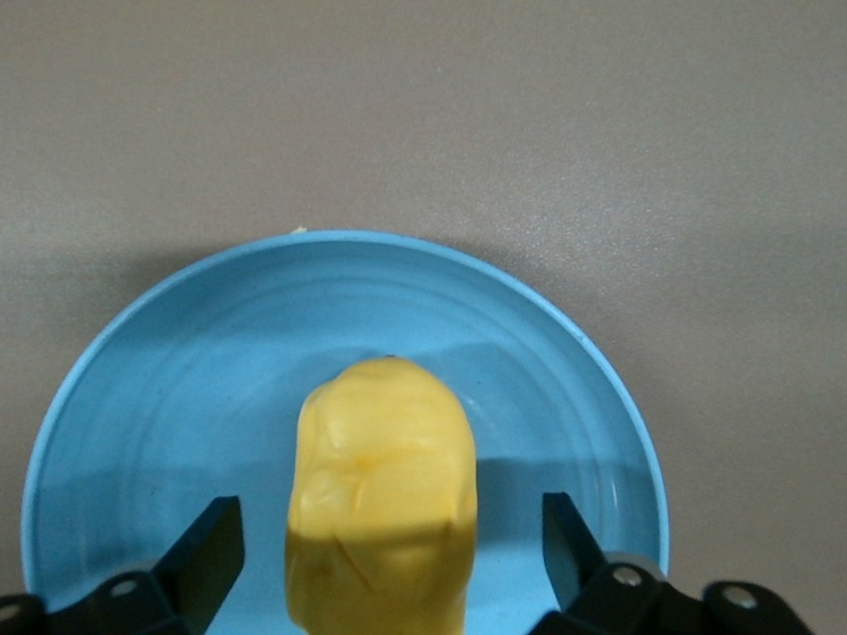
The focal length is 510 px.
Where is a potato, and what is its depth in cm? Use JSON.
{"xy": [385, 491], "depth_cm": 12.5}
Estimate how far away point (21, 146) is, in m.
0.170
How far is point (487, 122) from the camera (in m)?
0.170
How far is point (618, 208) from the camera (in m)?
0.173
